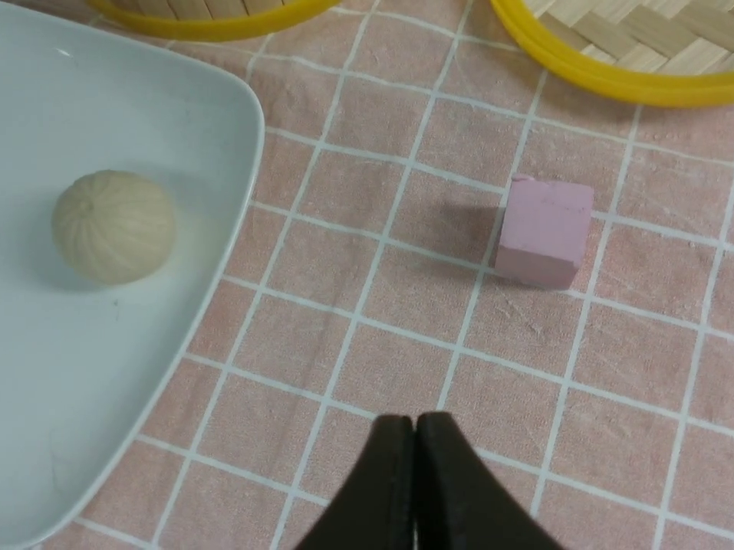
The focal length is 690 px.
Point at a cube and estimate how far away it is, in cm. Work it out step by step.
Pixel: (550, 206)
Edge pixels: (535, 285), (552, 181)
Span in pixels = sqrt((552 - 535)^2 + (285 - 181)^2) = 105 px
Physical span: about 4.6 cm
Depth = focal length * physical span / span in pixels = 690 * 4.6 / 105 = 30.2 cm
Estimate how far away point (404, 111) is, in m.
0.347
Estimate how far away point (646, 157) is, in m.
0.326
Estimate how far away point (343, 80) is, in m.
0.356
